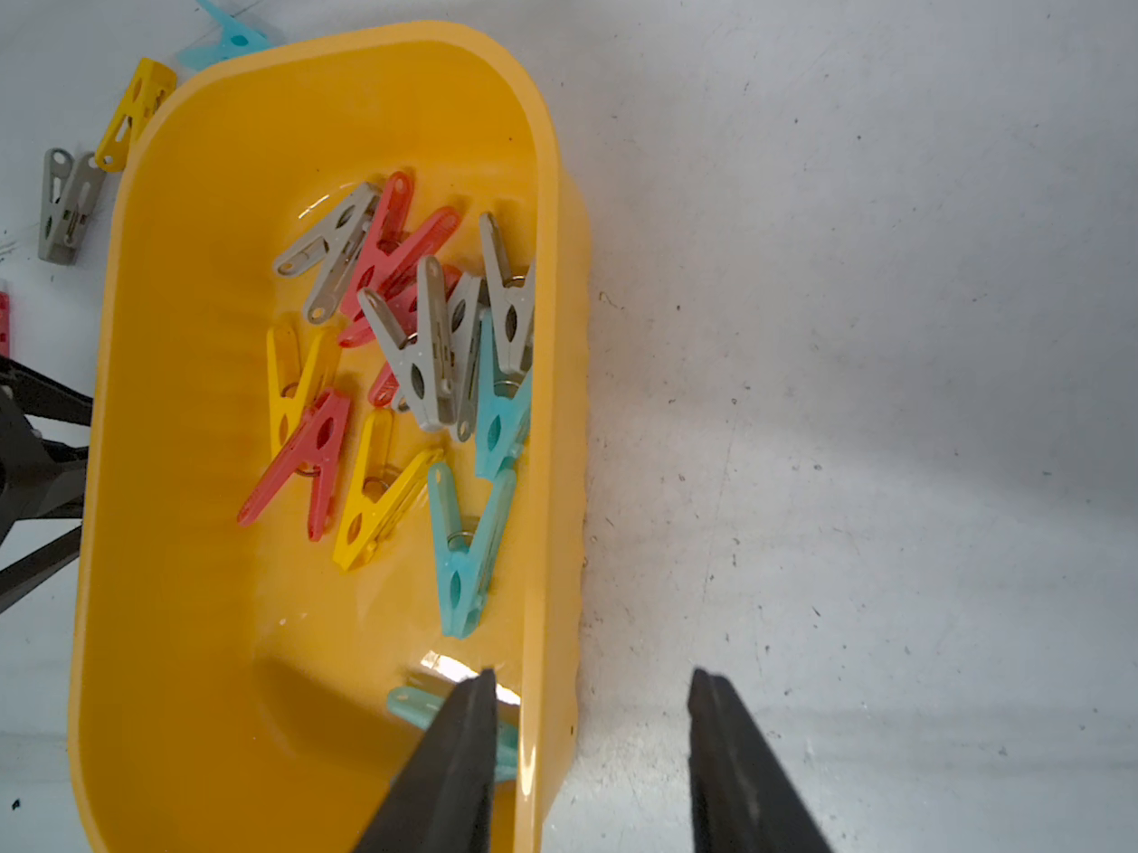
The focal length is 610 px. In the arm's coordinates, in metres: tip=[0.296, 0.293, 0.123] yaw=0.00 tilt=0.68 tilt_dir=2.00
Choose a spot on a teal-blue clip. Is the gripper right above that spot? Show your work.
Teal-blue clip: at (412, 705)
Going straight down, the gripper lands at: (705, 580)
Offset right in the picture ≈ -0.103 m
Offset up in the picture ≈ -0.044 m
Picture right, in the arm's axes = (cos(yaw), sin(yaw)) = (cos(0.00), sin(0.00)) = (1.000, 0.000)
Picture up, in the arm's axes = (-sin(yaw), cos(yaw)) = (0.000, 1.000)
Move = offset right × picture right + offset up × picture up = -0.103 × (1.000, 0.000) + (-0.044) × (0.000, 1.000) = (-0.103, -0.044) m
New position = tip + move = (0.296, 0.293) + (-0.103, -0.044) = (0.193, 0.249) m
Distance to move = √((-0.103)² + (-0.044)²) = 0.112 m
Lined up (within 0.02 m)? 0.112 ≥ 0.02, so no
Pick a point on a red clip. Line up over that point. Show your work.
Red clip: at (316, 444)
Going straight down, the gripper lands at: (705, 580)
Offset right in the picture ≈ -0.147 m
Offset up in the picture ≈ 0.041 m
Picture right, in the arm's axes = (cos(yaw), sin(yaw)) = (cos(0.00), sin(0.00)) = (1.000, 0.000)
Picture up, in the arm's axes = (-sin(yaw), cos(yaw)) = (0.000, 1.000)
Move = offset right × picture right + offset up × picture up = -0.147 × (1.000, 0.000) + 0.041 × (0.000, 1.000) = (-0.147, 0.041) m
New position = tip + move = (0.296, 0.293) + (-0.147, 0.041) = (0.149, 0.334) m
Distance to move = √((-0.147)² + 0.041²) = 0.153 m
Lined up before the move (within 0.02 m)? 0.153 ≥ 0.02, so no
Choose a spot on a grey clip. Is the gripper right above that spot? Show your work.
Grey clip: at (327, 244)
Going straight down, the gripper lands at: (705, 580)
Offset right in the picture ≈ -0.147 m
Offset up in the picture ≈ 0.116 m
Picture right, in the arm's axes = (cos(yaw), sin(yaw)) = (cos(0.00), sin(0.00)) = (1.000, 0.000)
Picture up, in the arm's axes = (-sin(yaw), cos(yaw)) = (0.000, 1.000)
Move = offset right × picture right + offset up × picture up = -0.147 × (1.000, 0.000) + 0.116 × (0.000, 1.000) = (-0.147, 0.116) m
New position = tip + move = (0.296, 0.293) + (-0.147, 0.116) = (0.149, 0.409) m
Distance to move = √((-0.147)² + 0.116²) = 0.187 m
Lined up (within 0.02 m)? 0.187 ≥ 0.02, so no
